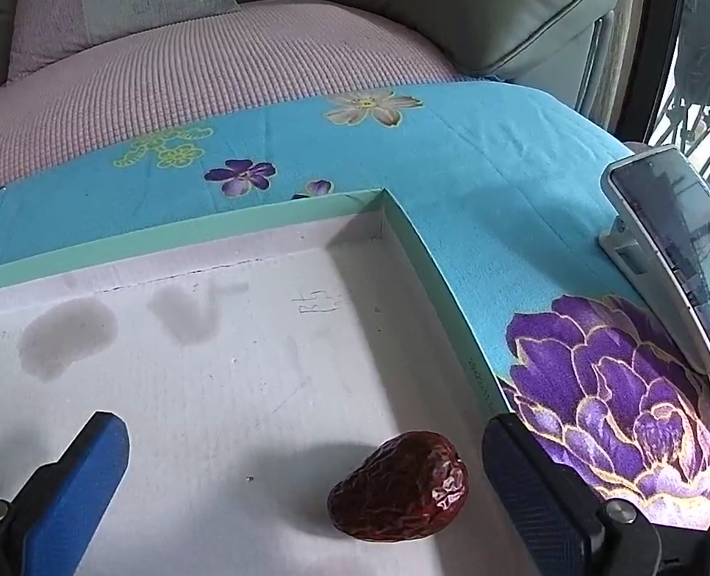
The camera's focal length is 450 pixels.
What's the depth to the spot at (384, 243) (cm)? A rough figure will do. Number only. 23
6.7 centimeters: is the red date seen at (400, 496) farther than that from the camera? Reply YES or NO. YES
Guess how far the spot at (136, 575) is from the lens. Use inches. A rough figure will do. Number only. 5
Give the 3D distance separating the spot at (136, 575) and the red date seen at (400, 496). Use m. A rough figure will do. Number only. 0.10
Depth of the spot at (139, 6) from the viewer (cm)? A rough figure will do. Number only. 54
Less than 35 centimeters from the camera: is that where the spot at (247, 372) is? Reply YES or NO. YES
